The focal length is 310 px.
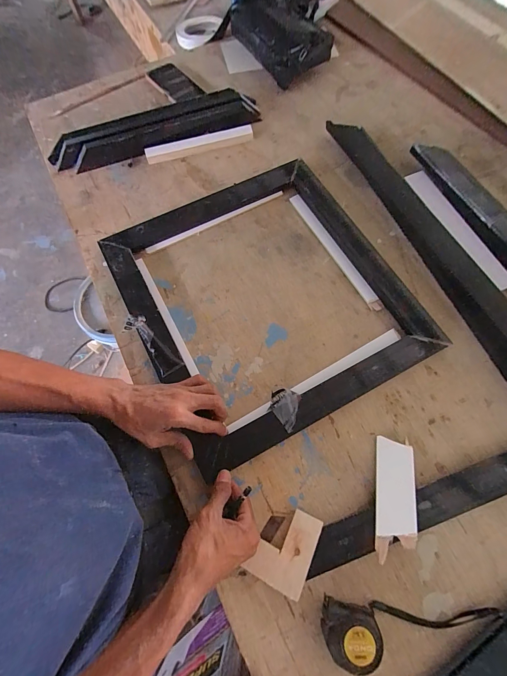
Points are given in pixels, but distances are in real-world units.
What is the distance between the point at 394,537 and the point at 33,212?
2.09 metres

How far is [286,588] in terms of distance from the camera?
37.4 cm

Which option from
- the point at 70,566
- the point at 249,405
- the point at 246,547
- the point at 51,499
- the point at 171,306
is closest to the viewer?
the point at 70,566

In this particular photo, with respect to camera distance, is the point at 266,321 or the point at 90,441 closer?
the point at 90,441

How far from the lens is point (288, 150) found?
0.64 meters

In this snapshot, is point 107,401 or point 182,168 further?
point 182,168

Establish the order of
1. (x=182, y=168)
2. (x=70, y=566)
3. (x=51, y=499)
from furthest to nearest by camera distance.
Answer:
(x=182, y=168) → (x=51, y=499) → (x=70, y=566)

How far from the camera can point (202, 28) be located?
747 mm

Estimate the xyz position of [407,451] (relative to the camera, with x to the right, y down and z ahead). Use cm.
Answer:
(22.1, 16.2, 44.4)

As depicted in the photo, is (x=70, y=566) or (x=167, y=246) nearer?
(x=70, y=566)

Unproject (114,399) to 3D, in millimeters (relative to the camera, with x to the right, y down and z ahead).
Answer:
(-176, 78, 392)

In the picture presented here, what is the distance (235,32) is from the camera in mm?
706

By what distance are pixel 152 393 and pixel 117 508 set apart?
0.454 feet

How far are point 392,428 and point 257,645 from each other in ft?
1.07

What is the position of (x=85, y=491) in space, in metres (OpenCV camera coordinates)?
(-0.168, 0.153, 0.309)

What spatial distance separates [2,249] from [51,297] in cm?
41.4

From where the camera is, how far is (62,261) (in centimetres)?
155.2

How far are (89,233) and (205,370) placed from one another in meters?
0.36

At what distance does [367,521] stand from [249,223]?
0.52 metres

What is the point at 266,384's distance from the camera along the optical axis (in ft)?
1.60

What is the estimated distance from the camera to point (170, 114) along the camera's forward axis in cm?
62.5

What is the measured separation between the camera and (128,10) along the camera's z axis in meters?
0.93

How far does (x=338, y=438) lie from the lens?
0.46 metres
